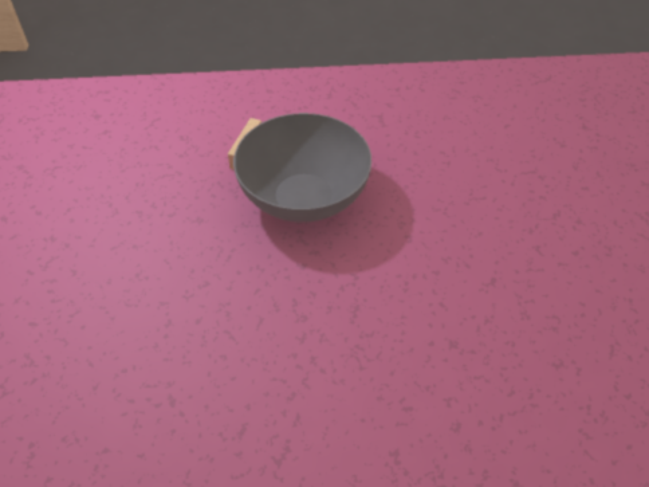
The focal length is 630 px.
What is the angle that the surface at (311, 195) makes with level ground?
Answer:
roughly 0°
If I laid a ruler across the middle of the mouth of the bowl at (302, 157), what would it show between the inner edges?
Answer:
roughly 187 millimeters
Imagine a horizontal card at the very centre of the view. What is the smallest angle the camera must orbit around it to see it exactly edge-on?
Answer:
roughly 52°
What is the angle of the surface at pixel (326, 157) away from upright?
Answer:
roughly 47°
